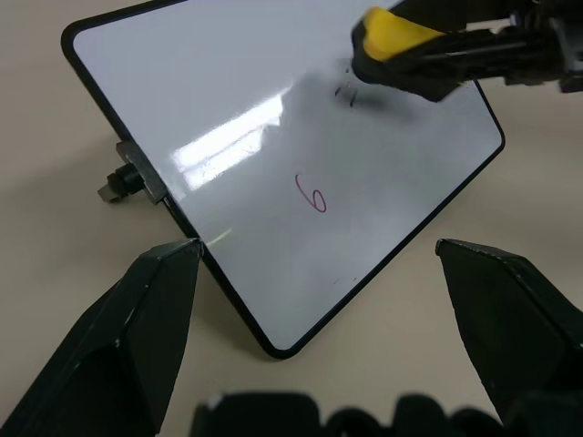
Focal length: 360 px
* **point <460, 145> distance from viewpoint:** 27.1 cm.
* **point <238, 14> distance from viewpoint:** 19.0 cm.
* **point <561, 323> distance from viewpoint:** 6.1 cm.
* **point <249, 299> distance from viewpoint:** 17.1 cm.
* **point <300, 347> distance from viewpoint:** 18.1 cm.
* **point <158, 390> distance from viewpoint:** 7.1 cm.
